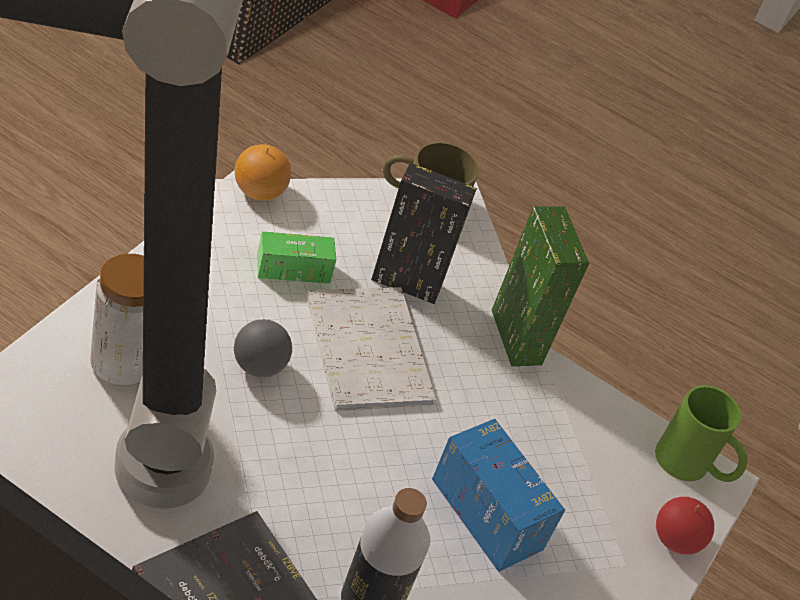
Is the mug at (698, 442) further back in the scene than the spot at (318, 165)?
No.
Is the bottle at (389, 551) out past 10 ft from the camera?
No.
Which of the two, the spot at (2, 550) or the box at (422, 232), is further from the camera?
The box at (422, 232), by depth.
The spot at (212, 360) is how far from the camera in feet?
5 ft or so.
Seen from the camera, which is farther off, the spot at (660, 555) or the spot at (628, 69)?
It would be the spot at (628, 69).
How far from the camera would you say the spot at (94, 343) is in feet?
About 5 ft.
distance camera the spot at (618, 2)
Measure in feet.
Around 13 ft.
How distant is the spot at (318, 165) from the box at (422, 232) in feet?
5 ft or so.
